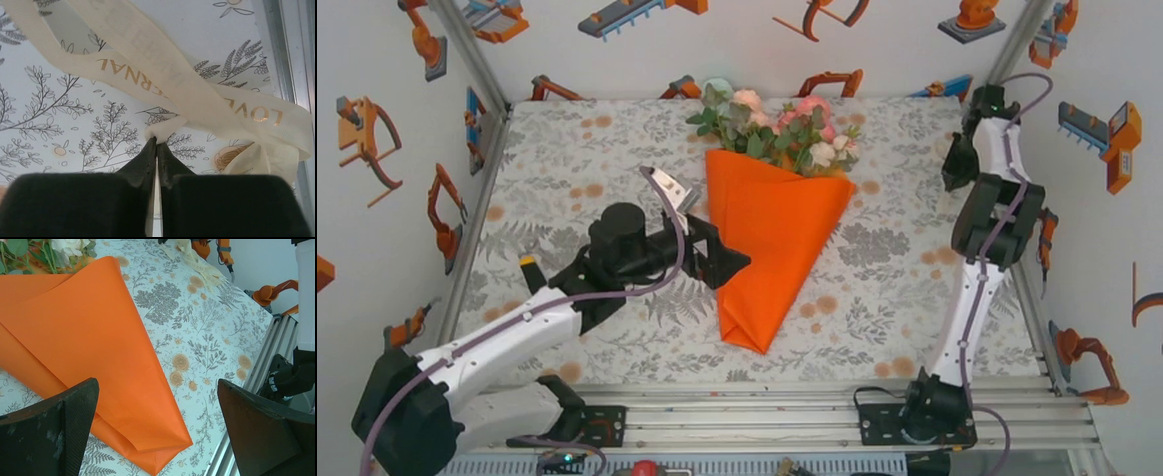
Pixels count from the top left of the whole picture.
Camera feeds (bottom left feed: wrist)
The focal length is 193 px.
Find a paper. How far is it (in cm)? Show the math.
Location: (88, 338)
Edges: (36, 393), (152, 344)
Apparent size = √((152 − 36)² + (393 − 344)²) = 126 px
Actual size ≈ 20.3 cm
Distance from the camera = focal length × actual size / apparent size = 193 × 20.3 / 126 = 31.1 cm
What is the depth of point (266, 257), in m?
0.589
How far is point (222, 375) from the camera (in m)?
0.437
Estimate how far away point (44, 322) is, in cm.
30.4
